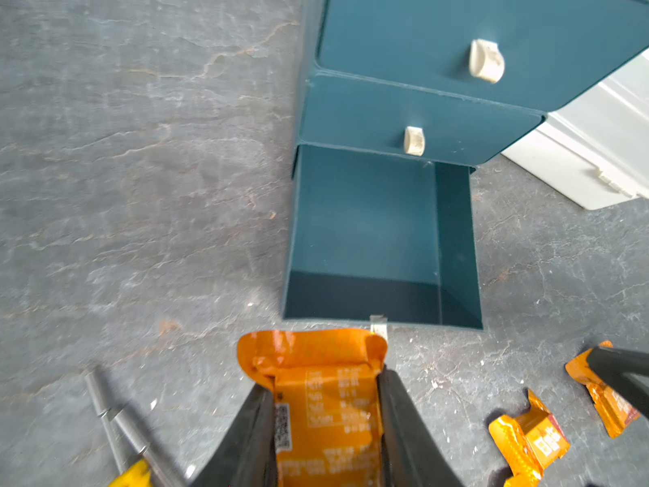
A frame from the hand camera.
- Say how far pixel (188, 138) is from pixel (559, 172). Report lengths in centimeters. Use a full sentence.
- The estimated distance from pixel (559, 172) to pixel (188, 138) is 47.0 centimeters.
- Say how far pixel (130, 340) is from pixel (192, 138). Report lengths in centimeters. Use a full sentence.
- The estimated distance from pixel (192, 138) to pixel (130, 340) is 20.1 centimeters.
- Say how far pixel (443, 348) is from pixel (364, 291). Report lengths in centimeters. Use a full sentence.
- The estimated distance from pixel (364, 291) to pixel (443, 348) is 10.6 centimeters.
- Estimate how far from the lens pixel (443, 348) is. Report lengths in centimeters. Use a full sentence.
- Seen from the camera, pixel (443, 348) lies at a depth of 30.3 centimeters.
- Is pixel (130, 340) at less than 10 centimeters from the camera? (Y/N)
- N
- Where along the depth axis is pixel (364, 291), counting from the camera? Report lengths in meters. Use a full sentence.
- From the viewpoint of this photo, pixel (364, 291) is 0.297 meters away.
